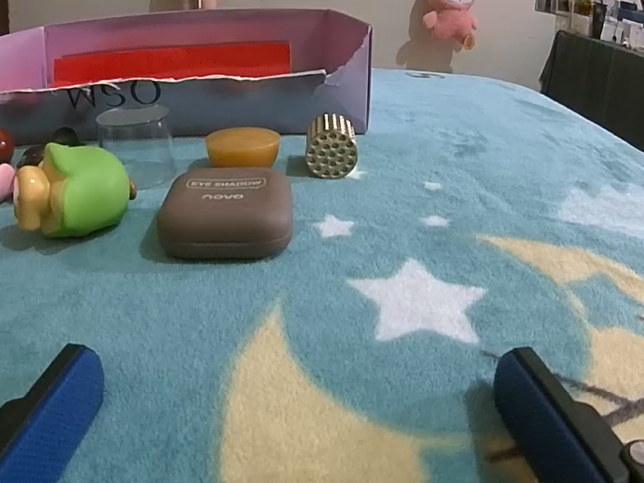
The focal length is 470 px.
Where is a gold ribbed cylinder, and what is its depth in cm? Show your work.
Pixel: (332, 143)
Endpoints: (306, 144), (358, 148)
Apparent size = √((358 − 306)² + (148 − 144)²) = 52 px
Actual size ≈ 2.4 cm
Depth = focal length × actual size ÷ apparent size = 470 × 2.4 ÷ 52 = 21.7 cm
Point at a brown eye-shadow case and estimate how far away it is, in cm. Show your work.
Pixel: (226, 213)
Endpoints: (158, 213), (292, 213)
Apparent size = 292 − 158 = 134 px
Actual size ≈ 4.6 cm
Depth = focal length × actual size ÷ apparent size = 470 × 4.6 ÷ 134 = 16.1 cm
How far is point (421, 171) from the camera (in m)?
0.237
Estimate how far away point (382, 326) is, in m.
0.131
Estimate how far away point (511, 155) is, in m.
0.264
